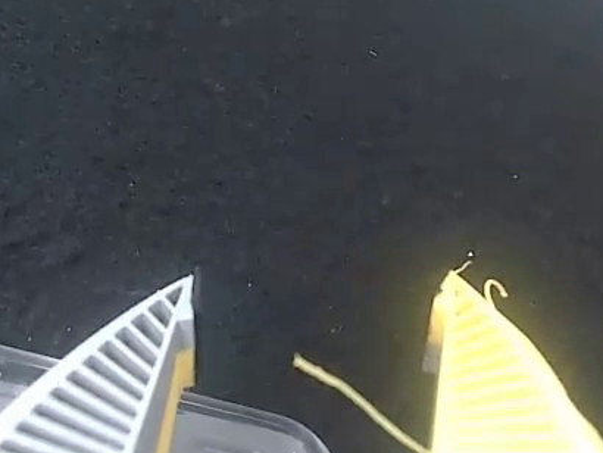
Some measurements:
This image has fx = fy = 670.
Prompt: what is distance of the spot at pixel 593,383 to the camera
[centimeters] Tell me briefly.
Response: From the viewpoint of this photo, the spot at pixel 593,383 is 22.2 centimeters away.

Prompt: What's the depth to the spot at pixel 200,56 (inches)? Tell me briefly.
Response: Measured from the camera, the spot at pixel 200,56 is 9.8 inches away.

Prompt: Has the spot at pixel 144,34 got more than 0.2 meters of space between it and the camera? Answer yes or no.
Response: yes

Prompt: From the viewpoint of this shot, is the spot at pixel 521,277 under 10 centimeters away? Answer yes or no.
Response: no

